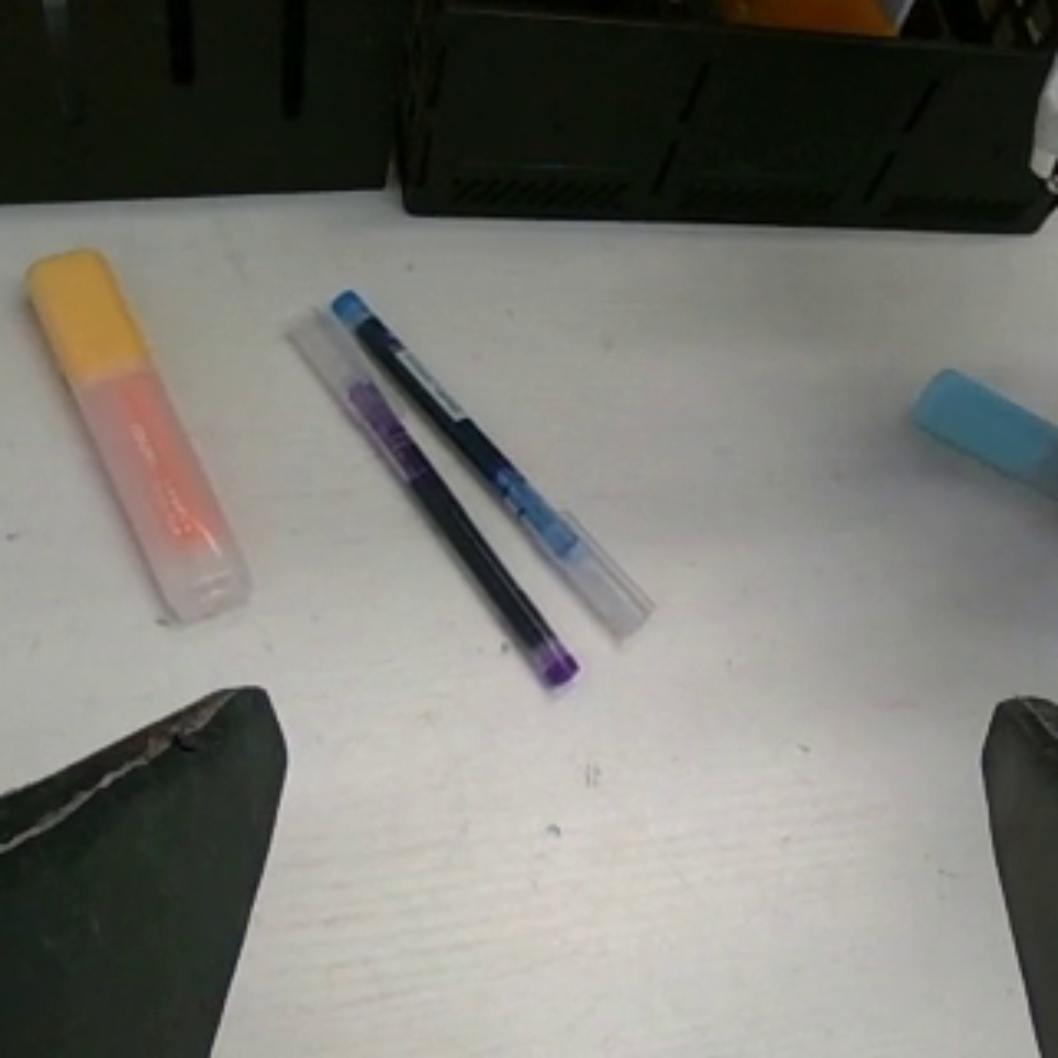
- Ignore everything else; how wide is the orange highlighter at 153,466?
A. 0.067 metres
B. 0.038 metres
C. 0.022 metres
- C.
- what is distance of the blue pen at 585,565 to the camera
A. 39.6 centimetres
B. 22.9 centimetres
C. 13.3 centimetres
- A.
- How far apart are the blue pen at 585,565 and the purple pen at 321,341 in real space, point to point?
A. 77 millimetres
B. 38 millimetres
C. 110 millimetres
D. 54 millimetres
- C.
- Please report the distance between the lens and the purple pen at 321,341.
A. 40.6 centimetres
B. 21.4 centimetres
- A.
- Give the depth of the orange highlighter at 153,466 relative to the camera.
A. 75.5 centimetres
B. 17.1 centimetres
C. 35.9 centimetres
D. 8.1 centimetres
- C.
